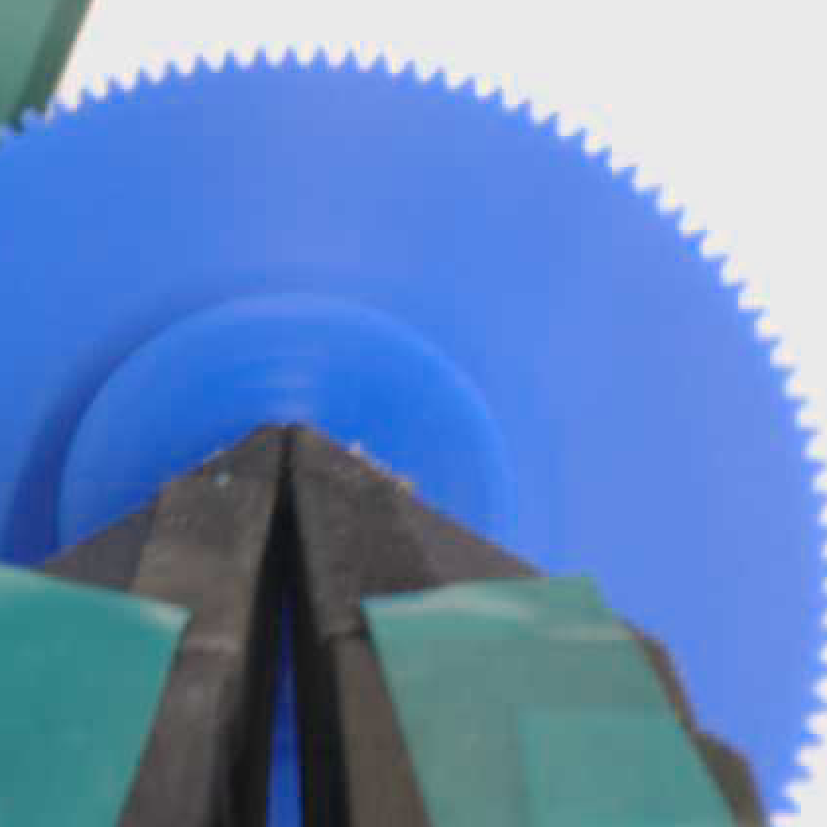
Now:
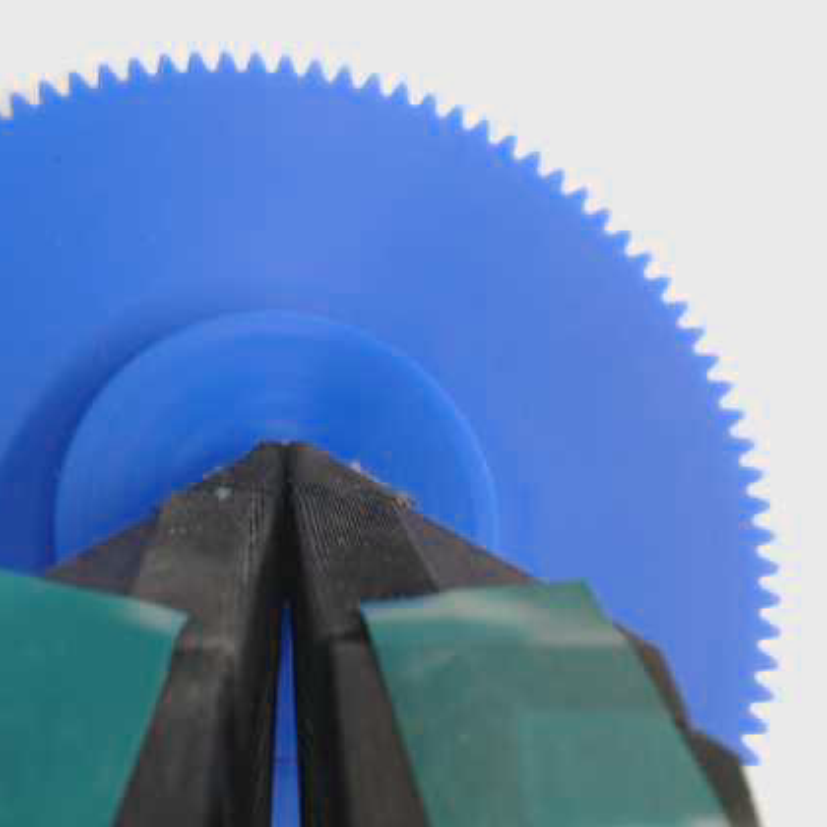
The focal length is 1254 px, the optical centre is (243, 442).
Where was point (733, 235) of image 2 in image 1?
out of view
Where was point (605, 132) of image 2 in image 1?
out of view
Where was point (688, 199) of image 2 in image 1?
out of view
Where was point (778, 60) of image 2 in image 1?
out of view
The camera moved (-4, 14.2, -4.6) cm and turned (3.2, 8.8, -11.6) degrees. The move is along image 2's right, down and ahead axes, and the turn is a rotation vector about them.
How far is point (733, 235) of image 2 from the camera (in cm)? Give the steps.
In image 1: out of view, so can't triangulate
Depth: about 16.8 cm
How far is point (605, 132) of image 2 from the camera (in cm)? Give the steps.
In image 1: out of view, so can't triangulate
Depth: about 16.6 cm
